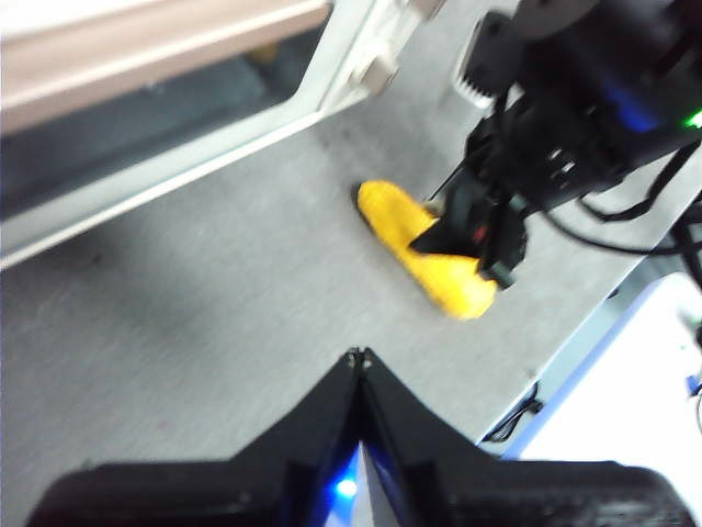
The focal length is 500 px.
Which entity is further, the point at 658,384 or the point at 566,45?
the point at 658,384

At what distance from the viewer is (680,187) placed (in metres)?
0.578

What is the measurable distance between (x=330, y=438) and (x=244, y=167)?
12.55 inches

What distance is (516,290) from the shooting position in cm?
43.2

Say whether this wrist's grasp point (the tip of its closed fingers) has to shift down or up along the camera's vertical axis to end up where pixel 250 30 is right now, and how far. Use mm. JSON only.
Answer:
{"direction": "up", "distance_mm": 113}

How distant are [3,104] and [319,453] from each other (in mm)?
130

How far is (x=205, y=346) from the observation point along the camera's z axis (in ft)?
1.046

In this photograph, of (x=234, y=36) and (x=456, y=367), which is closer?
(x=234, y=36)

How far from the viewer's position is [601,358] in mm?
445

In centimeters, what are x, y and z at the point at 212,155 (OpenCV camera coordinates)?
(-9.3, -6.9, 31.6)

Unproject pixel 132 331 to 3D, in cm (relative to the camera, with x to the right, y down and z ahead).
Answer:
(-13.9, 4.1, 30.6)

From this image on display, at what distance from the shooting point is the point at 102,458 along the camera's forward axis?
0.913ft

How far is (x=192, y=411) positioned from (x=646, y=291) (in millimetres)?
442

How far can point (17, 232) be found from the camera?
0.822 feet

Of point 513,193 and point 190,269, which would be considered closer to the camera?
point 513,193

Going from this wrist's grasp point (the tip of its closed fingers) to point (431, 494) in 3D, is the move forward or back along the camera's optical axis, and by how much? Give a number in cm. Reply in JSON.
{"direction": "back", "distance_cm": 6.9}

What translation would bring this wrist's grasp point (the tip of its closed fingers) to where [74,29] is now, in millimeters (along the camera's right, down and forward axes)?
(-88, -102, 29)

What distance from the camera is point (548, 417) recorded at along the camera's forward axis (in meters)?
0.408

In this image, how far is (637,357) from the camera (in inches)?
18.01

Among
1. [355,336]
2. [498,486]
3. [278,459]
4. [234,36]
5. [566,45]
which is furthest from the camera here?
[355,336]

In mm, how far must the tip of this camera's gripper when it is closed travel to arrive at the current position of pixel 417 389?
253

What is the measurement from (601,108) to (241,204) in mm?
240

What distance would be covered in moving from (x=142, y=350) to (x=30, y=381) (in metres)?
0.059

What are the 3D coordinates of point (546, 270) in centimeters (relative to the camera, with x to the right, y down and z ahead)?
(17.0, 0.6, 45.2)

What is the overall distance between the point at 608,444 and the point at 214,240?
353 millimetres

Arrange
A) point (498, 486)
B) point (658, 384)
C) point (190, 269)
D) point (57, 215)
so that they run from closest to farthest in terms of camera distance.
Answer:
point (498, 486)
point (57, 215)
point (190, 269)
point (658, 384)

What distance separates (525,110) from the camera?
0.267 m
